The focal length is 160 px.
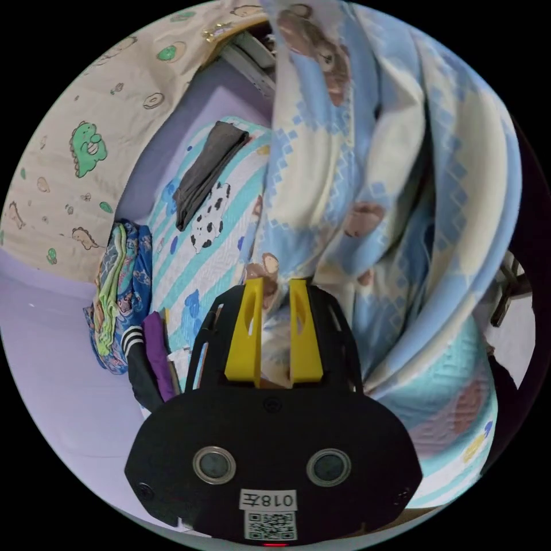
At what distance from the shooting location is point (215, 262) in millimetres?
418

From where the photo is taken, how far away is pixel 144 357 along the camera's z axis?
0.428 metres

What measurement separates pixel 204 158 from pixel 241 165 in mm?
227

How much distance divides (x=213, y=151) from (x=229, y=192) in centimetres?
24.9

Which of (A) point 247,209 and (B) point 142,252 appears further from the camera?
(B) point 142,252

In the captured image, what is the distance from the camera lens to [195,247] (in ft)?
1.623

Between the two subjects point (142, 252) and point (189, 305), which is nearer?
point (189, 305)

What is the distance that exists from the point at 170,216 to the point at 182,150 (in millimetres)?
422

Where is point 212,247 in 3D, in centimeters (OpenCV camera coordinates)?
(-18.6, -9.5, 44.1)

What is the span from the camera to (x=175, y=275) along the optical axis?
1.798 feet

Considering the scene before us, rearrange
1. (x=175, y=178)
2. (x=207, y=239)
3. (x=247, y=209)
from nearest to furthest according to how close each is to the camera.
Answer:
(x=247, y=209) → (x=207, y=239) → (x=175, y=178)

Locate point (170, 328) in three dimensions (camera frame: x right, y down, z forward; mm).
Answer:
(-400, 180, 515)

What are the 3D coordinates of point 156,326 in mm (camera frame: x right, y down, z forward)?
(-453, 174, 495)

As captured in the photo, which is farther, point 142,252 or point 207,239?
point 142,252

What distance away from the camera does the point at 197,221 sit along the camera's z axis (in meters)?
0.521

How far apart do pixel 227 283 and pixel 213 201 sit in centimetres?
30.5

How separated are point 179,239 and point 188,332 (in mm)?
375

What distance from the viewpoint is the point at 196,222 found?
1.717ft

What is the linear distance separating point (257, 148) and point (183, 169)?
0.530 meters

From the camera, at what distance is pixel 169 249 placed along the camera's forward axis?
2.049ft

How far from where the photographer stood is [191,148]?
0.622 metres

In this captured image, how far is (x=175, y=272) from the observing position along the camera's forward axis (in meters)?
0.551

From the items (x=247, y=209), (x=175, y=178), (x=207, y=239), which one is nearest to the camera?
(x=247, y=209)
